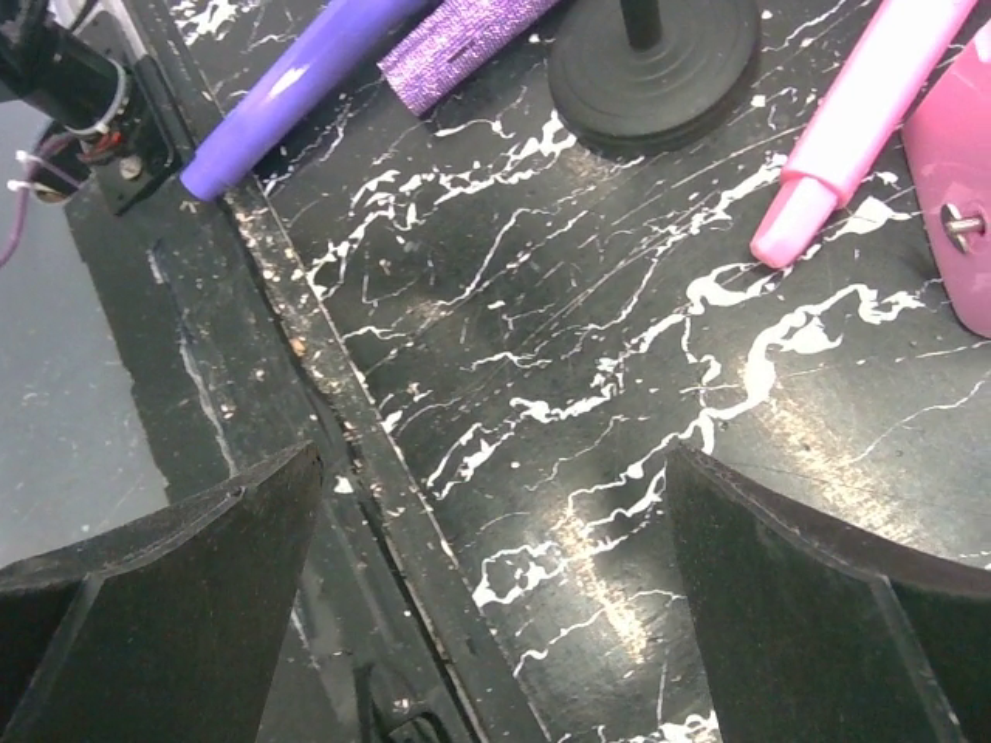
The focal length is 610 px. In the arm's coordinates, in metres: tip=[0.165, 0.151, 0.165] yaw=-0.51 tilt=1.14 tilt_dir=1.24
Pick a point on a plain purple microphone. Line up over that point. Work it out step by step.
Plain purple microphone: pixel (349, 30)
Going straight down, the gripper lands at: (605, 493)
Error right in the image ≈ -0.139 m
Error up in the image ≈ 0.277 m
Image right, in the arm's axes = (cos(yaw), sin(yaw)) = (cos(-0.51), sin(-0.51)) = (0.873, -0.488)
Image up, in the arm's axes = (-sin(yaw), cos(yaw)) = (0.488, 0.873)
Move = error right * image right + error up * image up = -0.139 * (0.873, -0.488) + 0.277 * (0.488, 0.873) = (0.014, 0.310) m
New position = tip + move = (0.165, 0.151) + (0.014, 0.310) = (0.179, 0.461) m
Distance to move = sqrt(0.014^2 + 0.310^2) = 0.310 m
Lined up to begin with (within 0.02 m)? 0.310 >= 0.02, so no
